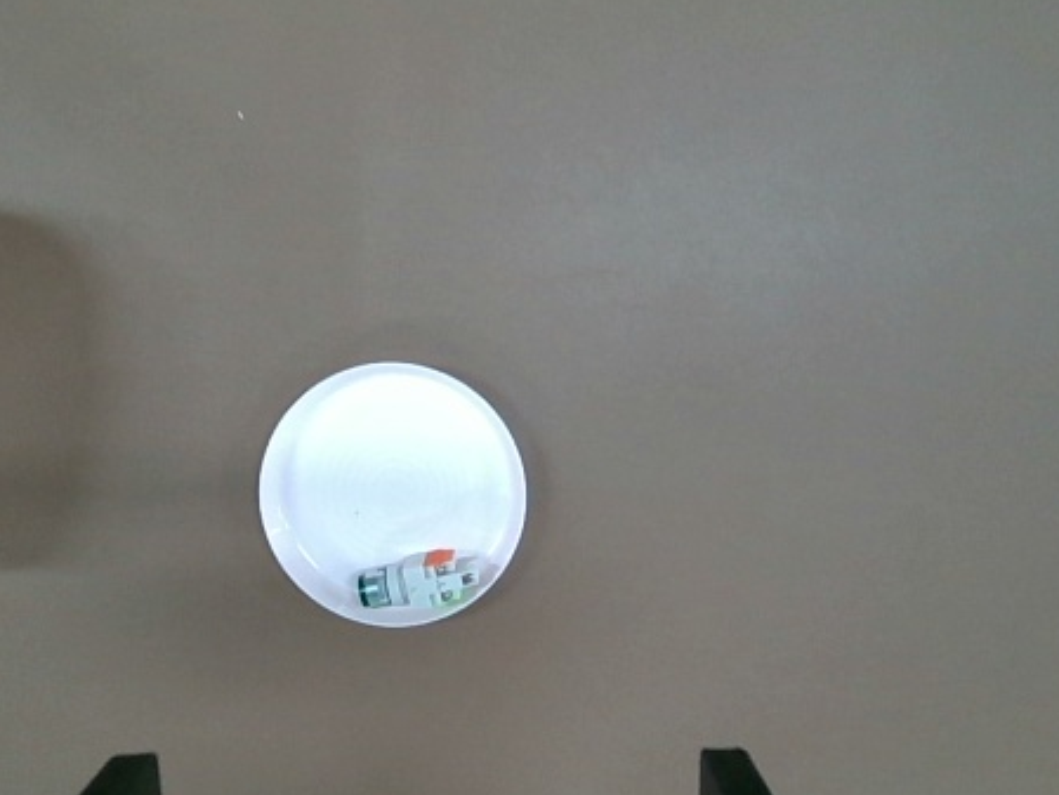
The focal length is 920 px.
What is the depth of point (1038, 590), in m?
0.64
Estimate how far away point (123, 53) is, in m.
0.62
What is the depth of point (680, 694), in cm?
65.6
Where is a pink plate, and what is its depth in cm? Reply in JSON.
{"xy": [395, 465], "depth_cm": 63.7}
